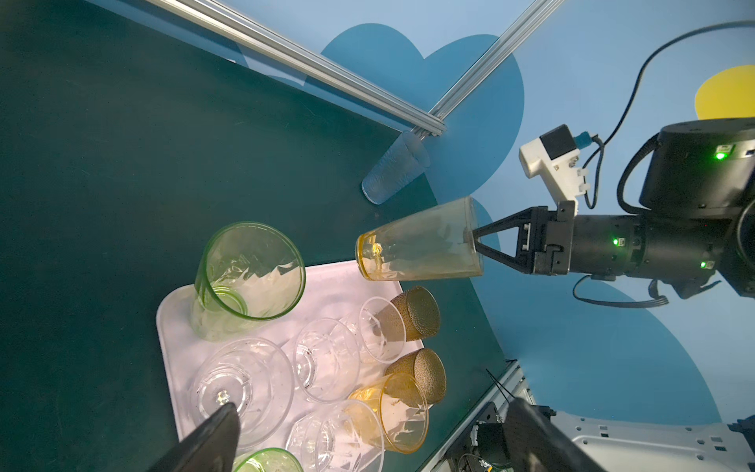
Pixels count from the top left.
Would a 10 centimetres advance of the TCP along its approach vector fall short of the tray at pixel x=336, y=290? Answer: yes
Does the tray appear on the right-hand side relative to the gripper? Answer: no
